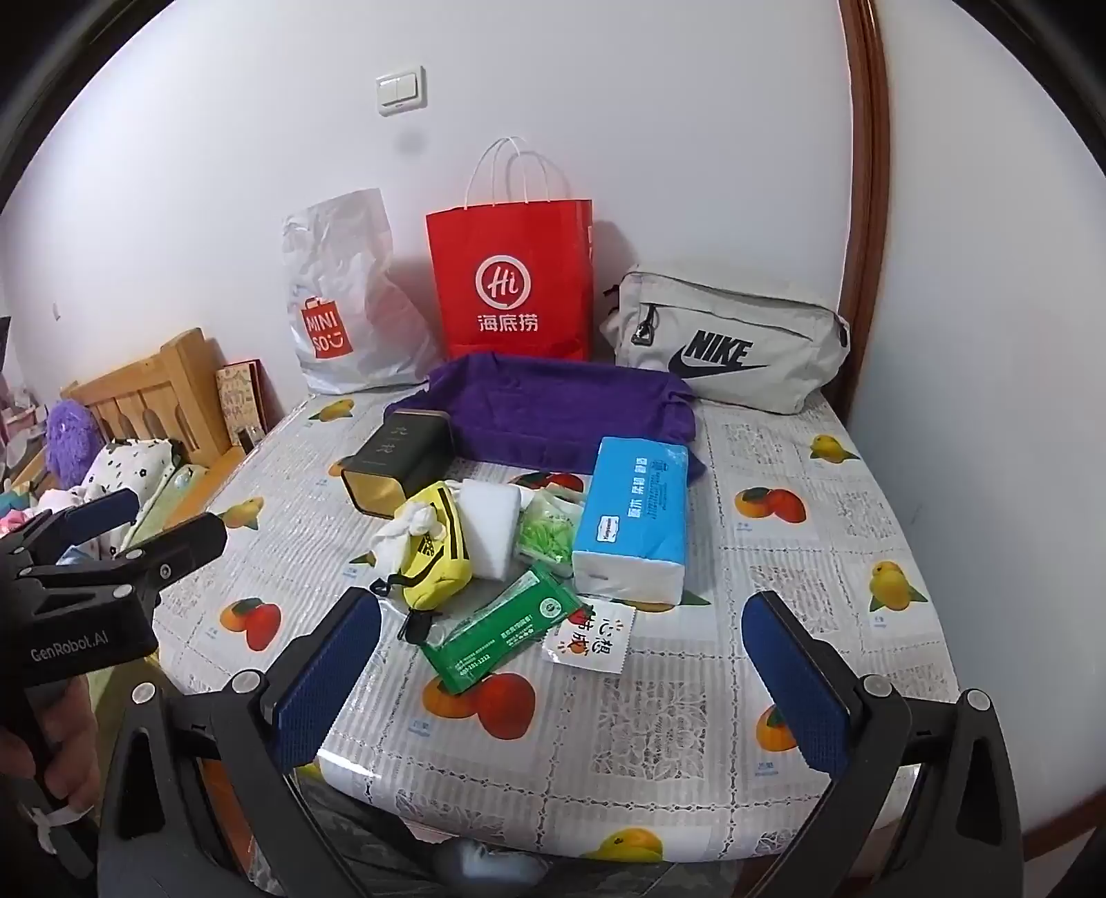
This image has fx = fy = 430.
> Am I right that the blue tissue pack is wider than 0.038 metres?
yep
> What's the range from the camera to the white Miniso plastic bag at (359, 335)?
approx. 0.565 metres
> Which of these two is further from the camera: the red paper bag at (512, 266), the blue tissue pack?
the red paper bag
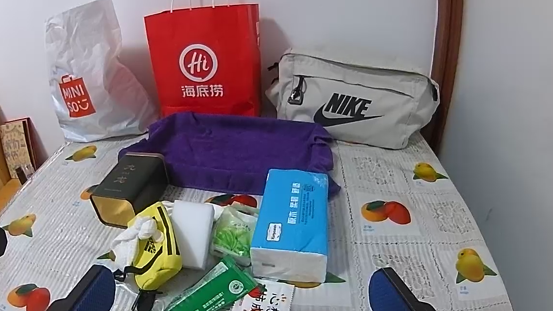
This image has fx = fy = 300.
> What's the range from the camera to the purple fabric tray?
approx. 0.586 metres
